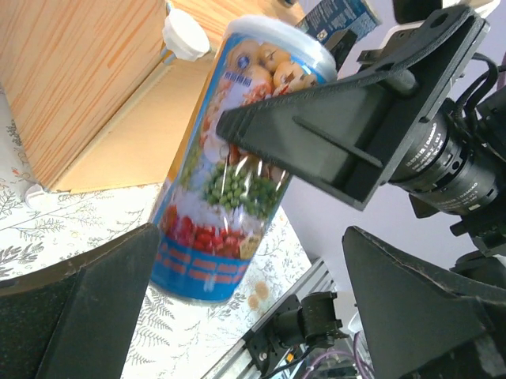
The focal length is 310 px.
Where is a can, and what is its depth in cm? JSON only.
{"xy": [213, 215], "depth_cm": 15.1}
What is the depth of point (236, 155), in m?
0.15
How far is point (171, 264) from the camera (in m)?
0.15
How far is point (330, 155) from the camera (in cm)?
15.1
